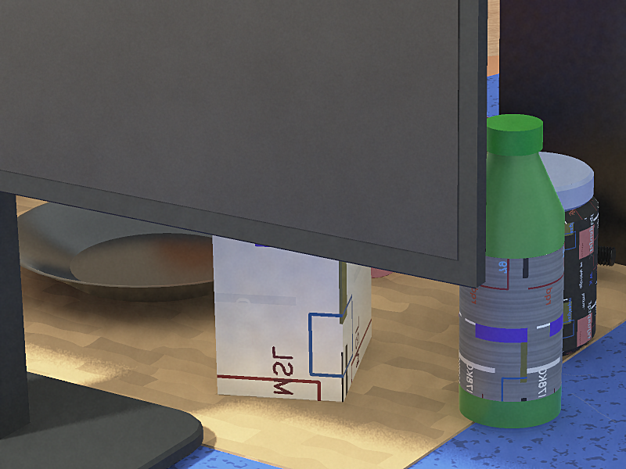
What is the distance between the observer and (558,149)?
1.454m

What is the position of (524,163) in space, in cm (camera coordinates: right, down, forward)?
(10.6, -3.6, 118.9)

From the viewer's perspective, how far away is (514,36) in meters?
1.451

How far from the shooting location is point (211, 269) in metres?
1.440

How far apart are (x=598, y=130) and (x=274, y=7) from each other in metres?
0.461

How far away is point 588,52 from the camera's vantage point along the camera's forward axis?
1.420 meters

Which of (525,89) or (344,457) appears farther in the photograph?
(525,89)

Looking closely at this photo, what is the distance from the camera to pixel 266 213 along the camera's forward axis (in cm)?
104.7

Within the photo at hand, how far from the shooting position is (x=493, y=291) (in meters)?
1.199

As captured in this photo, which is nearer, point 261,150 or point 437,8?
point 437,8

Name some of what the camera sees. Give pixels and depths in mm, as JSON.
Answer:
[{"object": "bottle", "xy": [515, 288], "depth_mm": 1196}]

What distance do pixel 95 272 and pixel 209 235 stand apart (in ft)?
0.299

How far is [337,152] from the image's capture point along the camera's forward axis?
1.016 m

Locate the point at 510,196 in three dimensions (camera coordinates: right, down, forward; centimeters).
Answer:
(9.9, -1.9, 118.7)

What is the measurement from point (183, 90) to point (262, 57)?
48 mm

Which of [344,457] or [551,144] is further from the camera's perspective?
[551,144]

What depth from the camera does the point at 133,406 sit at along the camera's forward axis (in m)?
1.233

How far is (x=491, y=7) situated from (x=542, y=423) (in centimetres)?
330.9
